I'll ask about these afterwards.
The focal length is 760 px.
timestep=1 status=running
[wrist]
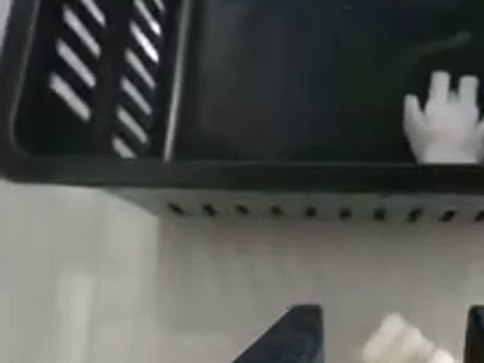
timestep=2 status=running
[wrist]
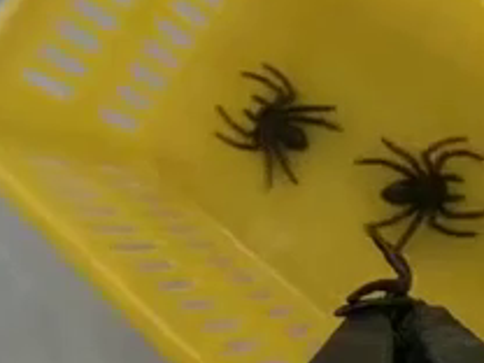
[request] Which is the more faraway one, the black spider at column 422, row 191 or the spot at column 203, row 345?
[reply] The black spider at column 422, row 191 is the farther one.
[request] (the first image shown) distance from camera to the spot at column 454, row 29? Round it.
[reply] 18 centimetres.
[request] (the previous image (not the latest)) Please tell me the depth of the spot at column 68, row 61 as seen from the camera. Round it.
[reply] Roughly 14 centimetres from the viewpoint.
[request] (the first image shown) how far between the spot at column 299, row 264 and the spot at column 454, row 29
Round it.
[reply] About 7 centimetres, straight-line.
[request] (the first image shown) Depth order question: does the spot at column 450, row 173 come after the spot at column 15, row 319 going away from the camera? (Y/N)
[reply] N
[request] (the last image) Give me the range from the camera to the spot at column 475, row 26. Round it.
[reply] The spot at column 475, row 26 sits about 18 centimetres away.
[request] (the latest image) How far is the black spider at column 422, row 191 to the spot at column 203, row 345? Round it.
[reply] roughly 7 centimetres
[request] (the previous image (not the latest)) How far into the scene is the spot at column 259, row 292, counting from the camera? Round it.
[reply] About 17 centimetres.
